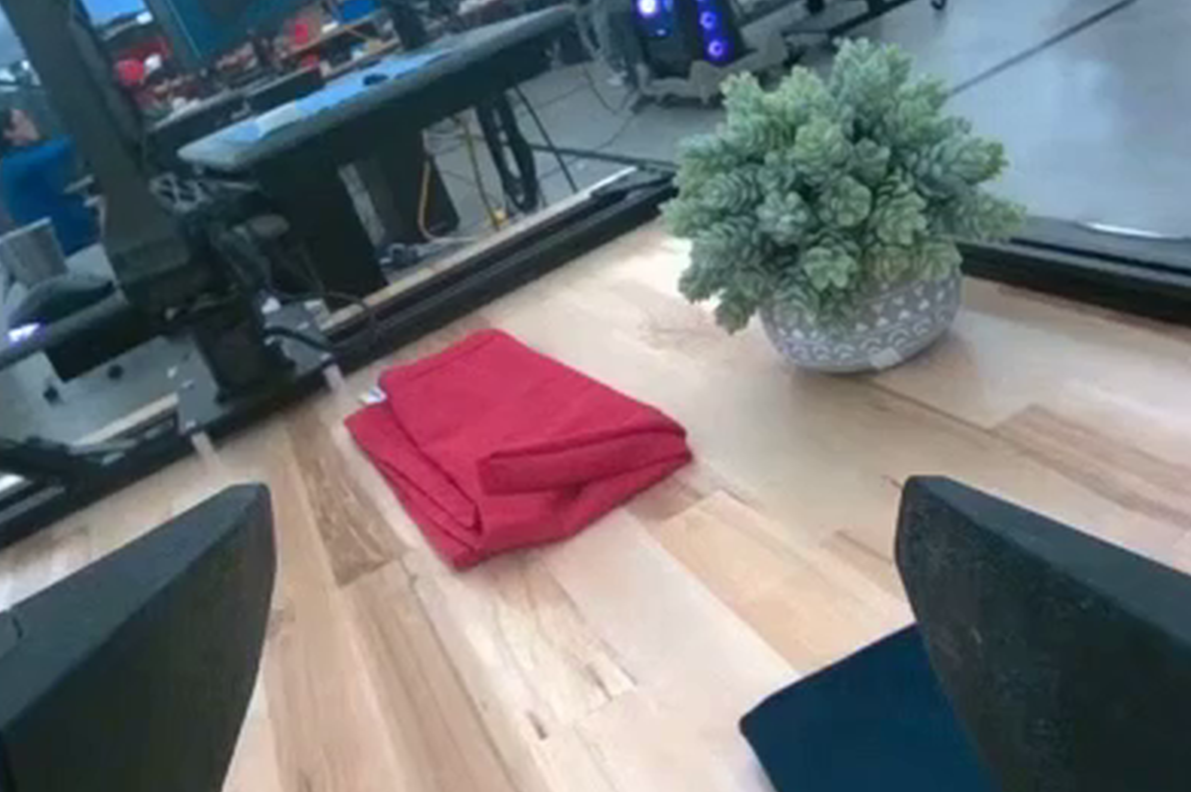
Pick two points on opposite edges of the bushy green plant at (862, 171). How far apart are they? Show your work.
Physical size ≈ 12.8 cm
Opposite edges: (675, 231), (971, 137)
Size in pixels = √((971 − 675)² + (231 − 137)²) = 311 px
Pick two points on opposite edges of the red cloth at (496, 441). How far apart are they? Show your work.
Physical size ≈ 12.3 cm
Opposite edges: (403, 500), (594, 381)
Size in pixels = √((594 − 403)² + (500 − 381)²) = 225 px
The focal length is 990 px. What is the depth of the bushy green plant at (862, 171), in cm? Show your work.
Distance from the camera = focal length × physical size ÷ size in pixels = 990 × 12.8 ÷ 311 = 40.7 cm
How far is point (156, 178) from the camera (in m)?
0.688
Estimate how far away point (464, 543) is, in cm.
45.6
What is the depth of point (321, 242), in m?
1.193
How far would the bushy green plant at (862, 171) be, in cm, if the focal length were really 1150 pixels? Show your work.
Distance from the camera = focal length × physical size ÷ size in pixels = 1150 × 12.8 ÷ 311 = 47.3 cm
